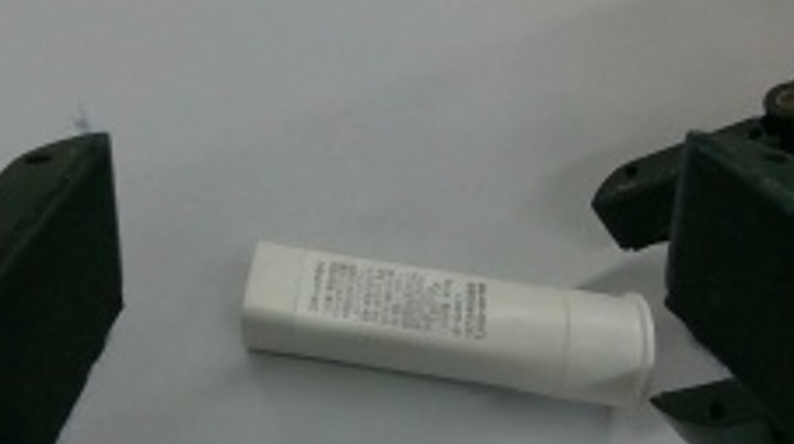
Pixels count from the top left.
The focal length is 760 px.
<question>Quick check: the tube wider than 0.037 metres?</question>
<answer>nope</answer>
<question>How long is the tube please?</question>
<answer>roughly 0.089 metres</answer>
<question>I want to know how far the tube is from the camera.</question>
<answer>roughly 0.164 metres</answer>
